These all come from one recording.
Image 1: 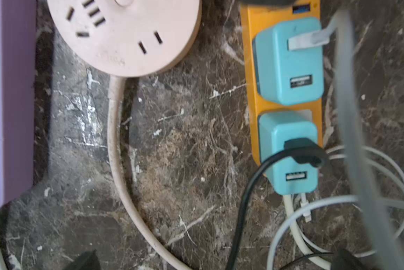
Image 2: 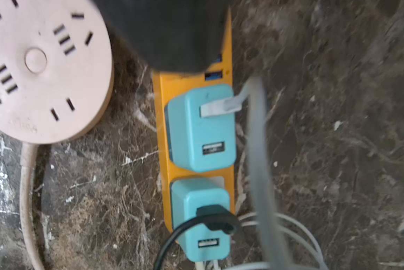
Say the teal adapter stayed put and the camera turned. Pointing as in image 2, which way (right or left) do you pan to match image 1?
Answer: left
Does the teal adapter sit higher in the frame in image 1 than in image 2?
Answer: yes
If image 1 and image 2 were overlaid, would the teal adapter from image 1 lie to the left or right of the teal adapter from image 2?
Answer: right
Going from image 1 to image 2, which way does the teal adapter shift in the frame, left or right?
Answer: left
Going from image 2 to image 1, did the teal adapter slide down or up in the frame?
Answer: up
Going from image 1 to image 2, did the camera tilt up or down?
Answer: up
